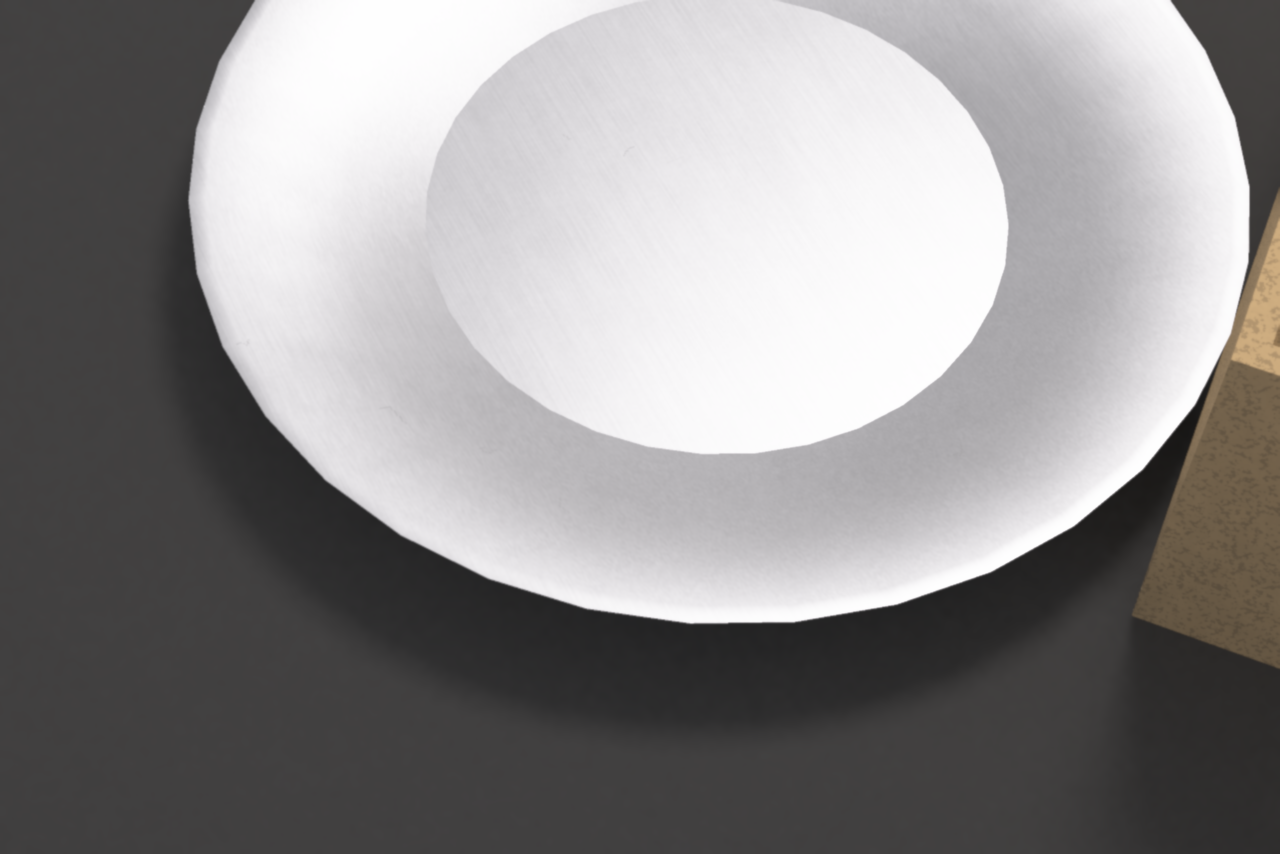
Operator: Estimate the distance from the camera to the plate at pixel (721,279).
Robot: roughly 16.5 inches
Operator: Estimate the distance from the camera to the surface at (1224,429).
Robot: roughly 13.2 inches
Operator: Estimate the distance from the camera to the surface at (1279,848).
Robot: roughly 14.3 inches
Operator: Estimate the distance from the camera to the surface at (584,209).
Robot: roughly 16.8 inches
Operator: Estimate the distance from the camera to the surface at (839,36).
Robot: roughly 17.8 inches
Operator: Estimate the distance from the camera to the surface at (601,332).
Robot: roughly 16.2 inches
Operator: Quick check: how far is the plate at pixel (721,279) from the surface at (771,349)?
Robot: roughly 0.7 inches
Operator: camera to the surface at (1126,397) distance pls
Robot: roughly 15.4 inches
